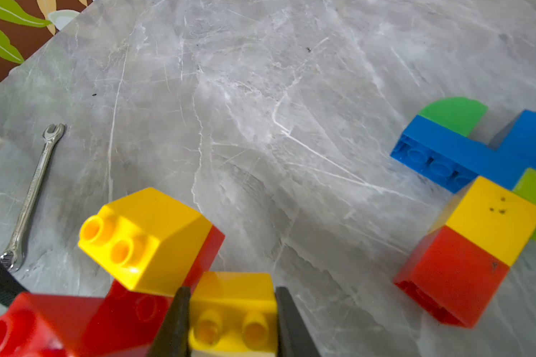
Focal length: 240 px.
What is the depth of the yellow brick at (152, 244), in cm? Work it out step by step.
Physical size ≈ 3.9 cm
Edges: (96, 214), (191, 265)
Size in the image = √((191 − 96)² + (265 − 214)²) = 108 px
Distance from the camera = focal length × physical size ÷ size in the image = 240 × 3.9 ÷ 108 = 8.7 cm
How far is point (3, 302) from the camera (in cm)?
13.6
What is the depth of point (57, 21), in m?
0.509
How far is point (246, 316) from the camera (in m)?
0.081
